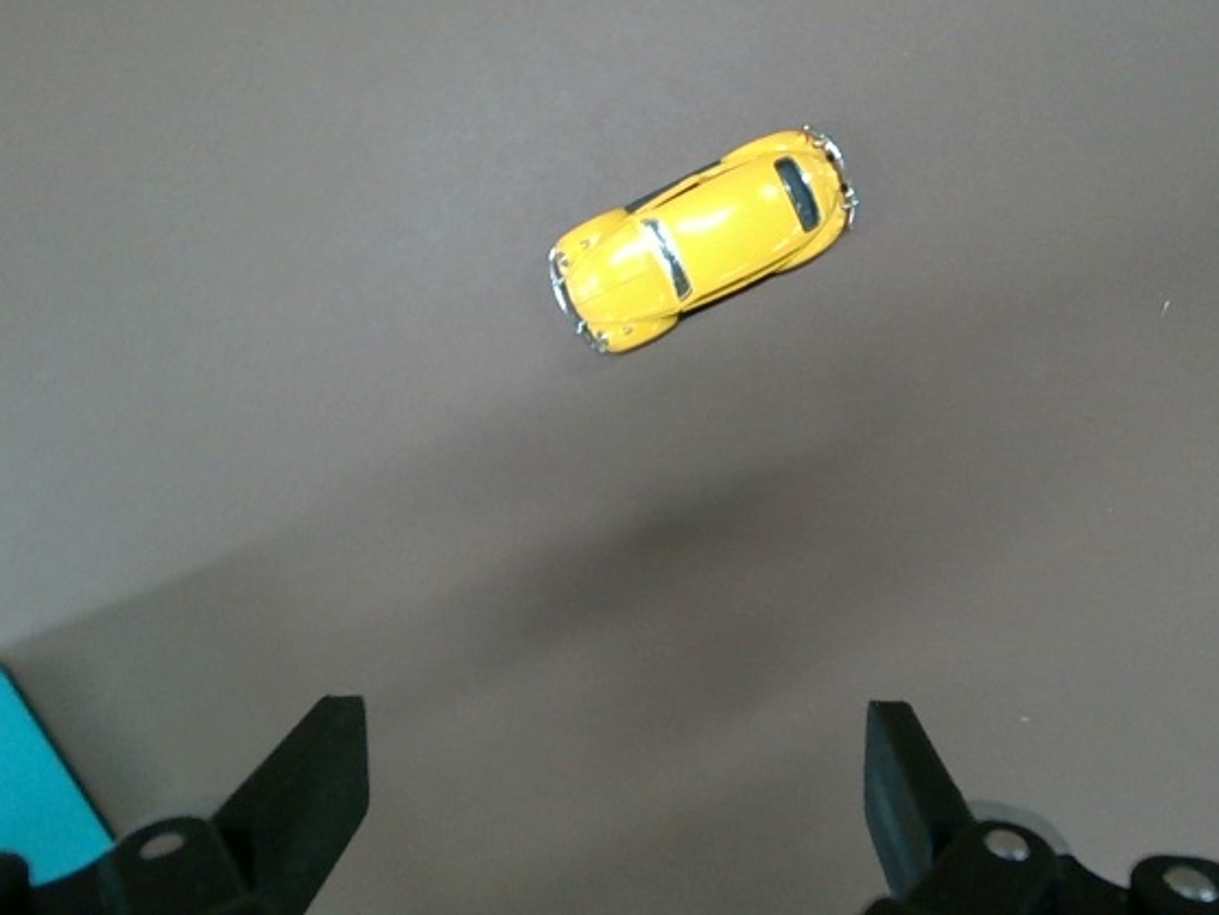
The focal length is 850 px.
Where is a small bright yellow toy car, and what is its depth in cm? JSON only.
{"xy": [741, 221], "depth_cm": 28.7}
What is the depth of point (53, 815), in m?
0.322
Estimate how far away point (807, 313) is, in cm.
32.7
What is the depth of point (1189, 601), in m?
0.356
